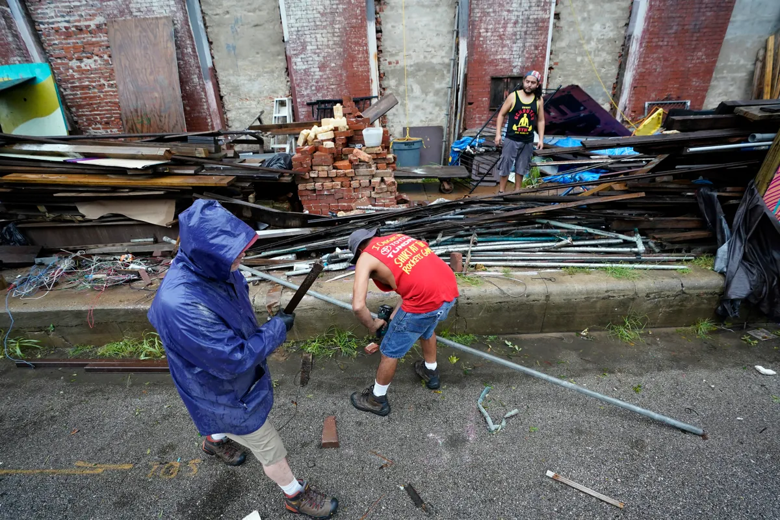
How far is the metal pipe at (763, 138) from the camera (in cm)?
385.0
